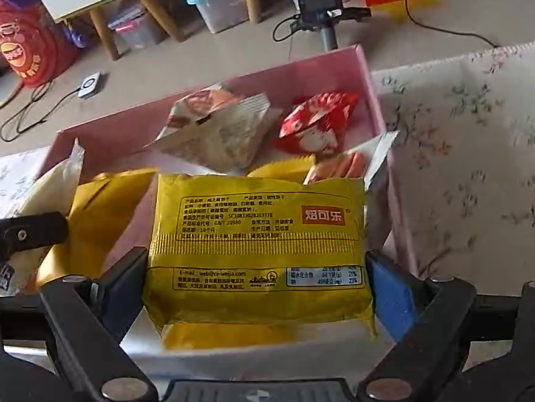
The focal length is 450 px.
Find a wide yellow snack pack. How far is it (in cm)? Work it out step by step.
Location: (258, 249)
Edges: (149, 253), (362, 245)
Size in pixels = sqrt((362 - 149)^2 + (253 - 245)^2) = 213 px
True size ≈ 6.4 cm
Depth = focal length * true size / size in pixels = 450 * 6.4 / 213 = 13.5 cm
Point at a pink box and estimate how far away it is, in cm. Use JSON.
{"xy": [371, 97], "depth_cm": 26.2}
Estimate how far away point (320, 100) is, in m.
0.283
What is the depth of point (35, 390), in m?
0.052
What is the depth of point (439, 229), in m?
0.231
